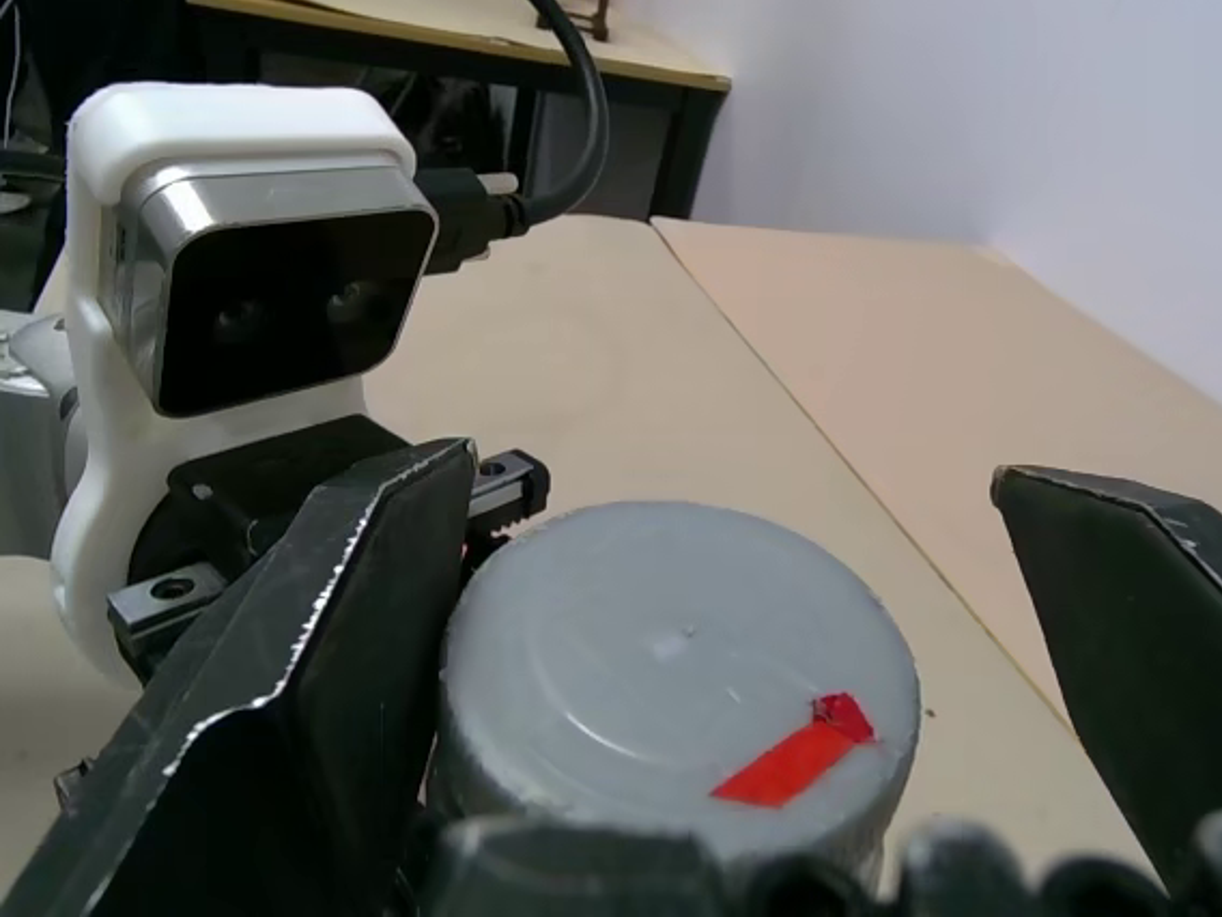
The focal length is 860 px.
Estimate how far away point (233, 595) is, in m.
0.06
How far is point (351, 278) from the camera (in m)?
0.13
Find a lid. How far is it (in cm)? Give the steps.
Pixel: (678, 689)
Edges: (445, 639), (919, 716)
Size in pixels = sqrt((919 - 445)**2 + (716 - 639)**2) = 480 px
True size ~ 4.3 cm
Distance = focal length * true size / size in pixels = 860 * 4.3 / 480 = 7.7 cm
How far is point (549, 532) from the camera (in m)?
0.09
